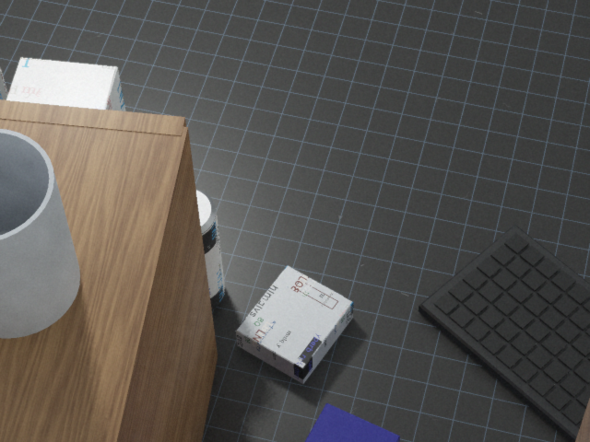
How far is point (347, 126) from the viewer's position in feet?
4.64

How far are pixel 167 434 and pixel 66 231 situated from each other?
0.741ft

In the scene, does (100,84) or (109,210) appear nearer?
(109,210)

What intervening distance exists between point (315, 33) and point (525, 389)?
0.47 meters

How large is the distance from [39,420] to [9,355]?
2.01 inches

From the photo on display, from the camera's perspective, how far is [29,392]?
876mm

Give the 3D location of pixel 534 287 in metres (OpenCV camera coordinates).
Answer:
(0.218, 0.061, 1.283)

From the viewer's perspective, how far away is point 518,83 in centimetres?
144.3

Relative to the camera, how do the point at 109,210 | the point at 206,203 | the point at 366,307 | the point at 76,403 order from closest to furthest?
1. the point at 76,403
2. the point at 109,210
3. the point at 206,203
4. the point at 366,307

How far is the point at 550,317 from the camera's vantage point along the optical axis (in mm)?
1265

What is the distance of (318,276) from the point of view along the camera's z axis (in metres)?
1.31

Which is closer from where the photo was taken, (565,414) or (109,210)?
(109,210)

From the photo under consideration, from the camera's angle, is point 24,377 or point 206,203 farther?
point 206,203

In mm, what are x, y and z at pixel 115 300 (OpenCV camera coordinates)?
(-116, 52, 913)

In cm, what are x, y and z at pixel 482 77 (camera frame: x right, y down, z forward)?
(19.3, -14.7, 144.8)

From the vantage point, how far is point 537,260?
1.30 meters

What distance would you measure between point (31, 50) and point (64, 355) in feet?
2.17

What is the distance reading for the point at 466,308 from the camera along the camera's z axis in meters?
1.27

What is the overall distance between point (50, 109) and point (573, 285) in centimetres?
53.2

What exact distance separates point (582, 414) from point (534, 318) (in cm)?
10.2

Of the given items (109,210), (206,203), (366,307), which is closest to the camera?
(109,210)

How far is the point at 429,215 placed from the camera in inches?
53.20

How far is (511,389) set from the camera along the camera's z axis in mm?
1237
